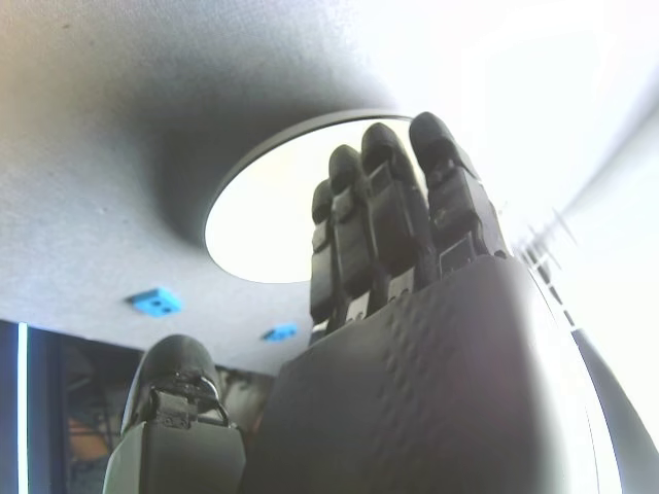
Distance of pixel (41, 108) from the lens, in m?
about 0.137 m

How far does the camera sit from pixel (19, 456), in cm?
about 39.9 cm

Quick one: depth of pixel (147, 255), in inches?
about 9.9 in

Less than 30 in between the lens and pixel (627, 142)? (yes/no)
yes

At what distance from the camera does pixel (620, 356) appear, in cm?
about 55.3 cm

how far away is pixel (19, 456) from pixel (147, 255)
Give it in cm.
about 38.2 cm

